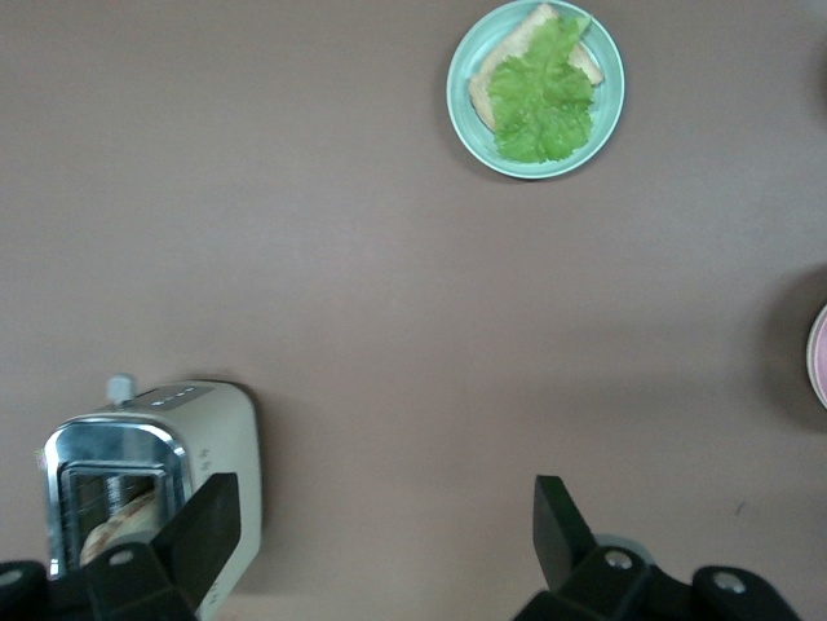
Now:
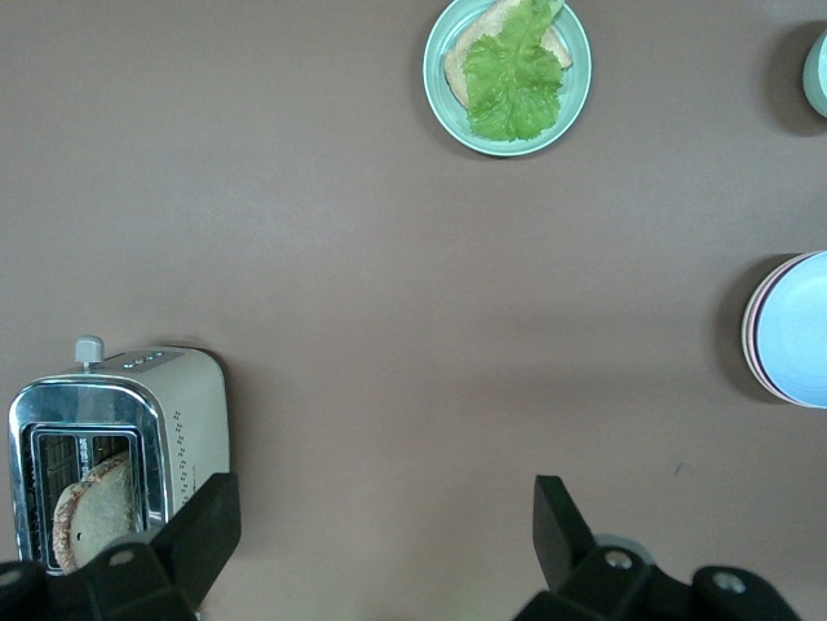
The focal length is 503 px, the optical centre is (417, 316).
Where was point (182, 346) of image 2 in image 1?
[215, 380]
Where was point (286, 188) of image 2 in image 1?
[313, 220]
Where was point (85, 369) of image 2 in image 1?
[116, 407]
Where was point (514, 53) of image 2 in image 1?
[541, 73]
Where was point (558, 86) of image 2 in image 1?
[590, 103]
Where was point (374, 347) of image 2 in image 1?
[404, 379]
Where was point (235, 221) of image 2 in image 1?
[264, 255]
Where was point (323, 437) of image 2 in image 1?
[355, 473]
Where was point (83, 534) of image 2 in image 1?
hidden
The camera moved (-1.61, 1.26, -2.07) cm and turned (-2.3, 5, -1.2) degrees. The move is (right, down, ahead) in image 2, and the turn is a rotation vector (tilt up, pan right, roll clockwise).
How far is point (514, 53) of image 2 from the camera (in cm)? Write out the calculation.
In image 1: (541, 73)
Lens distortion: small
Corrected for the turn = (541, 73) rotated by (2.3, -5, 1.2) degrees = (503, 54)
Shift in x = 503 − 514 = -11 px
Pixels from centre = 503 − 417 = 86 px
Depth = (focal length × move right − pixels from centre × move ahead) / shift = (503 × (-1.61) − 86 × (-2.07)) / (-11) = (-809.83 − (-178.02)) / (-11) = -631.81 / (-11) = 57.4 cm
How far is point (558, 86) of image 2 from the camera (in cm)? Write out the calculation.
In image 1: (590, 103)
Lens distortion: small
Corrected for the turn = (590, 103) rotated by (2.3, -5, 1.2) degrees = (549, 88)
Shift in x = 549 − 558 = -9 px, too small to triangulate
Depth by eye ≈ 58.1 cm
